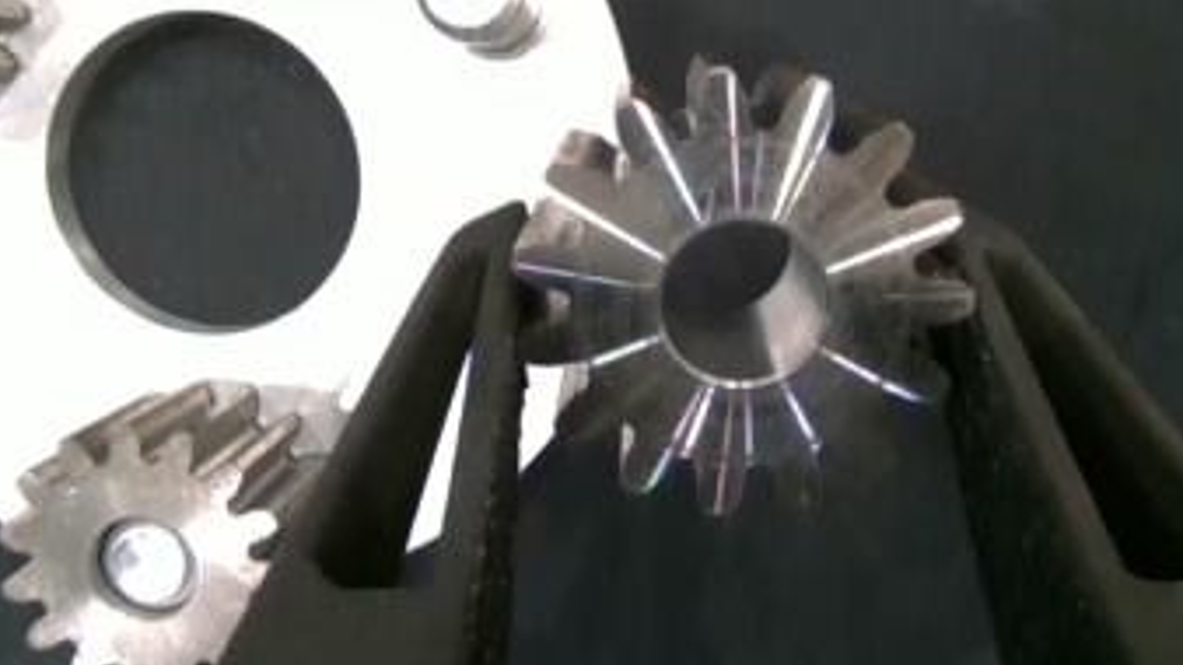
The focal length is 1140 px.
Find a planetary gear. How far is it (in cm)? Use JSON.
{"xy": [162, 495], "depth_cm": 15.9}
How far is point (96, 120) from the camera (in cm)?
18.5
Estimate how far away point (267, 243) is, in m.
0.187
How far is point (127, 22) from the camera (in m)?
0.176
